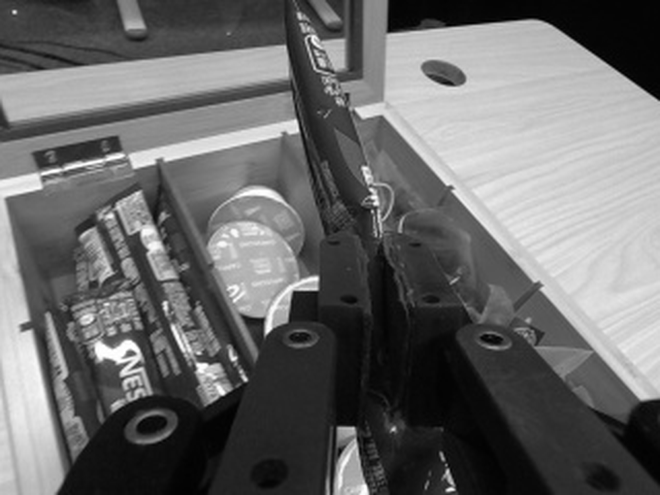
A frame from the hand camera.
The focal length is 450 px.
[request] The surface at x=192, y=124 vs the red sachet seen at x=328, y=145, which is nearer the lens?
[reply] Closer: the red sachet seen at x=328, y=145
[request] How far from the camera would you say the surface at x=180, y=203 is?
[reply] The surface at x=180, y=203 sits about 212 millimeters away.
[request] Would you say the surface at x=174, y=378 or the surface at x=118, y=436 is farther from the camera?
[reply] The farther one is the surface at x=174, y=378.
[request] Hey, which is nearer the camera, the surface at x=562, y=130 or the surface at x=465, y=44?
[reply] Should be the surface at x=562, y=130.
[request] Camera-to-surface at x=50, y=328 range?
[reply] Somewhere near 157 millimeters.
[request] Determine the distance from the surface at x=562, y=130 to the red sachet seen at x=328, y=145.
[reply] My estimate is 416 millimeters.
